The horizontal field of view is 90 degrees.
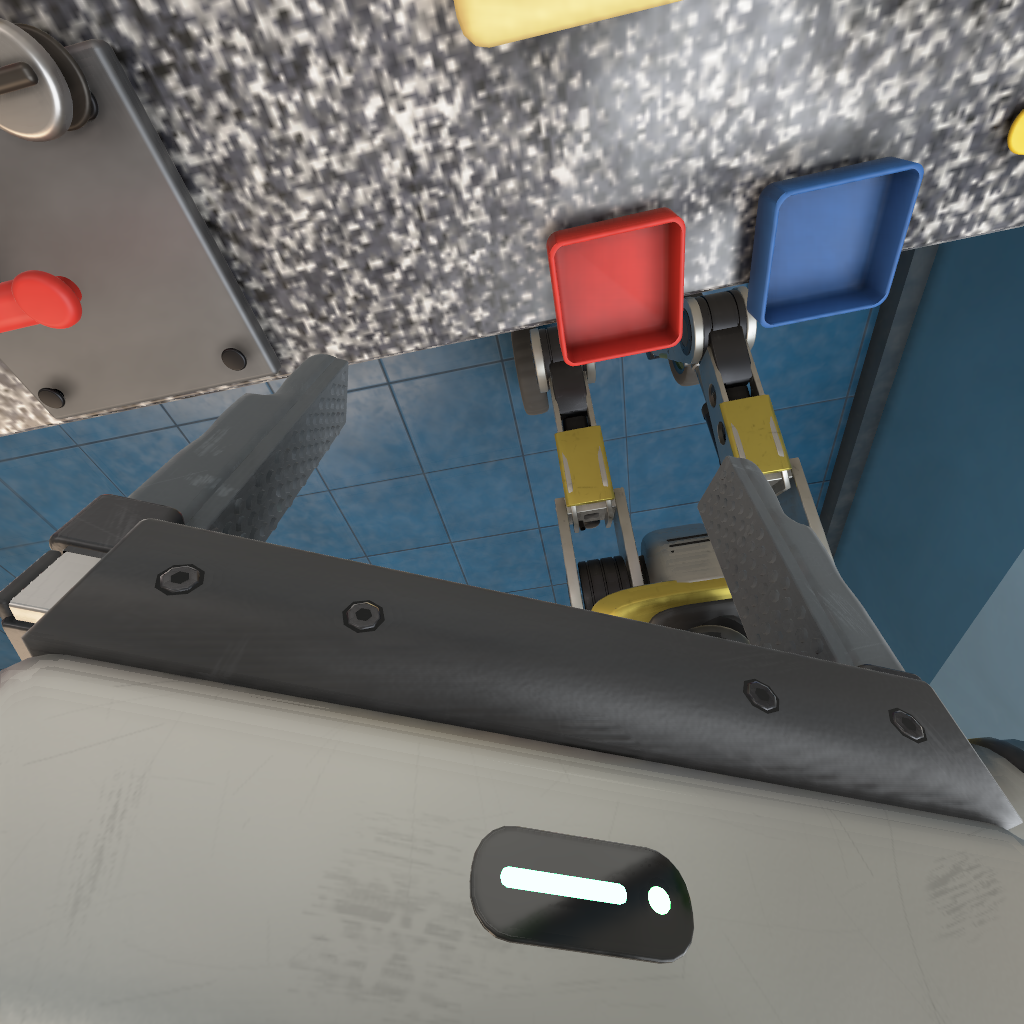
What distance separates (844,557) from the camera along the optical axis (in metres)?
1.673

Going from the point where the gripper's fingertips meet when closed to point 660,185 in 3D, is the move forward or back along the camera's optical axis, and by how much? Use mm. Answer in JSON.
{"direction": "forward", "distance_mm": 154}

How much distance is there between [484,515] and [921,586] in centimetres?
120.7

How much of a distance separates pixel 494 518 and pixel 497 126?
1385 millimetres

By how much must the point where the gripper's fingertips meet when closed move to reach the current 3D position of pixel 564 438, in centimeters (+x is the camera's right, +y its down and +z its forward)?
(6.9, -8.5, 59.2)

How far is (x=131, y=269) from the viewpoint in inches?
12.33

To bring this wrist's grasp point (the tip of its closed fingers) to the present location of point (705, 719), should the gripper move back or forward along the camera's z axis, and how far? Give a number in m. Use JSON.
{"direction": "back", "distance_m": 0.091}

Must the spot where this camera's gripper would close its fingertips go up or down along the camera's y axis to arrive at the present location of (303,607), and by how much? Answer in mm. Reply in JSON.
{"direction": "down", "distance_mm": 33}

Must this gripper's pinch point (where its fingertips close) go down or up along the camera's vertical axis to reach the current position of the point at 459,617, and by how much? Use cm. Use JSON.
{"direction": "down", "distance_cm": 3.5}

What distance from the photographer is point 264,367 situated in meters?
0.358

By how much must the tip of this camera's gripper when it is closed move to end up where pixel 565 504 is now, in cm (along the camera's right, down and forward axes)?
(6.9, 1.1, 57.2)

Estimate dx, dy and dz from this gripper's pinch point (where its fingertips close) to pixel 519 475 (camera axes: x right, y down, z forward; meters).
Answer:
(0.016, -0.088, 1.383)

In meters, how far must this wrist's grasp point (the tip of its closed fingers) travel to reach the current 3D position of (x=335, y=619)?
0.102

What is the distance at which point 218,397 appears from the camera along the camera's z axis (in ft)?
4.359

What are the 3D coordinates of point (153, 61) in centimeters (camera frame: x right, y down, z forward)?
(-18.4, -23.1, 26.1)

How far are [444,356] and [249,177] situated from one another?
99.9cm

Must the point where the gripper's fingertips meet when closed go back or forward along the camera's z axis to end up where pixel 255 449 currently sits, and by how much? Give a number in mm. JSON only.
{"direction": "back", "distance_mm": 51}

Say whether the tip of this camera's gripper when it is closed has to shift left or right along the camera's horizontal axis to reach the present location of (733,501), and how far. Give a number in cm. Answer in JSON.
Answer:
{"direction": "right", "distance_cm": 5.4}

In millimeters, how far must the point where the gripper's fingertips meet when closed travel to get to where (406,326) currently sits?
246

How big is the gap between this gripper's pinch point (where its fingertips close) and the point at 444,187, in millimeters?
233
